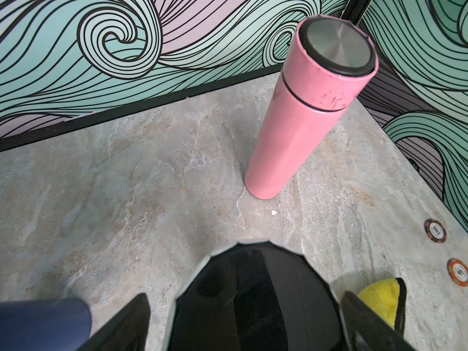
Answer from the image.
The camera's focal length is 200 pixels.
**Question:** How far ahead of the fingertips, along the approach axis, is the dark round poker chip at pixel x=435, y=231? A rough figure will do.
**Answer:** 22 cm

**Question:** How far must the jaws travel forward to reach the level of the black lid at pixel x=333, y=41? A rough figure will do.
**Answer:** 10 cm

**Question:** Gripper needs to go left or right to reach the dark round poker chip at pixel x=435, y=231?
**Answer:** right

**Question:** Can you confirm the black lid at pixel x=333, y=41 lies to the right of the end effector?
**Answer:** yes

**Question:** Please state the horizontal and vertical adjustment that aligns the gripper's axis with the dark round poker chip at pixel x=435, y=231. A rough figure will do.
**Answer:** right: 34 cm, down: 14 cm

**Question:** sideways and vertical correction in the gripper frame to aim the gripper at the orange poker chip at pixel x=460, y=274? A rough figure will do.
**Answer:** right: 36 cm, down: 19 cm

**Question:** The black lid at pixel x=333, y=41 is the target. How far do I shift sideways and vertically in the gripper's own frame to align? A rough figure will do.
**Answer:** right: 6 cm, up: 11 cm

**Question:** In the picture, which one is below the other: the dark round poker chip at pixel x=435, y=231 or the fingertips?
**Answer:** the fingertips

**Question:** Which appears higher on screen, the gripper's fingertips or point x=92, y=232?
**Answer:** point x=92, y=232

